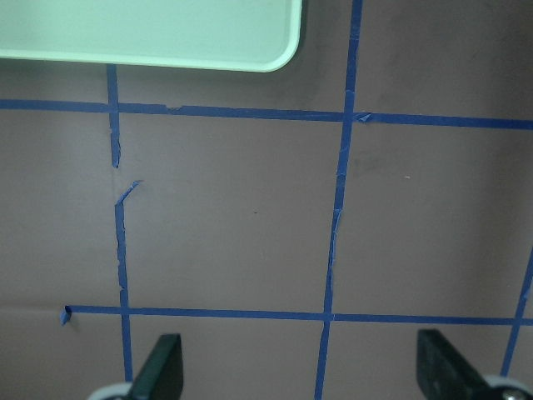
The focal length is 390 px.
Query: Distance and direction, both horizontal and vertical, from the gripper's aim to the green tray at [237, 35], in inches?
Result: Just 1.7 in left and 7.8 in up.
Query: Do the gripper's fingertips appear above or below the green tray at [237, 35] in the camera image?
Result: The gripper's fingertips appear below the green tray at [237, 35] in the camera image.
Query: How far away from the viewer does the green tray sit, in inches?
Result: The green tray sits about 15.0 in away.
